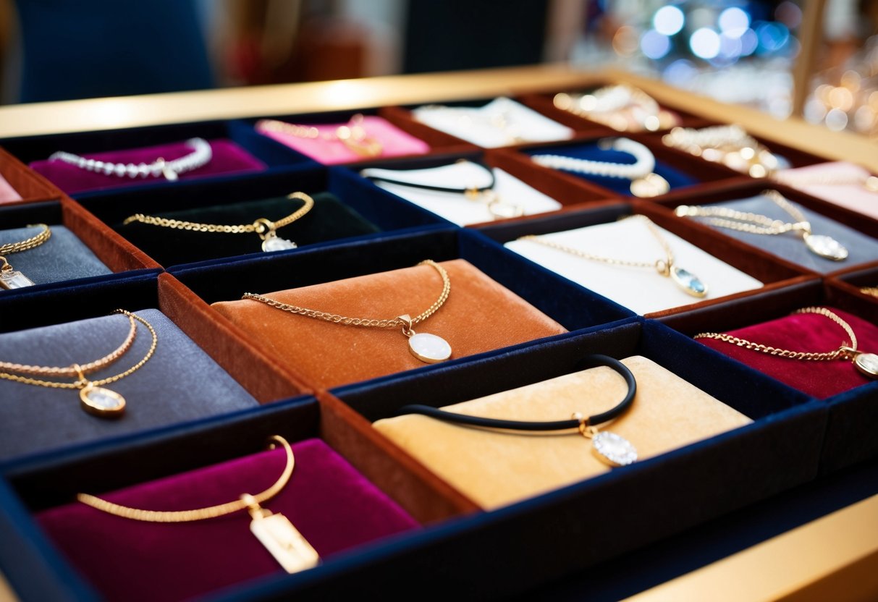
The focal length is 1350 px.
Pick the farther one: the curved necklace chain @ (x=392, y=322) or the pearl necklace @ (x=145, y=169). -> the pearl necklace
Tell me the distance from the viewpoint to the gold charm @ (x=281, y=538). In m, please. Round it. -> 0.35 metres
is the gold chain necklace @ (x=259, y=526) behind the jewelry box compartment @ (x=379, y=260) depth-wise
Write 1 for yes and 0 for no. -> 0
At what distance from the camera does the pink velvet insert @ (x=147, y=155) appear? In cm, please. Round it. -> 56 centimetres
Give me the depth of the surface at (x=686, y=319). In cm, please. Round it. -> 45 centimetres
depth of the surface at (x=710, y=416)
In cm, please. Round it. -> 40 centimetres
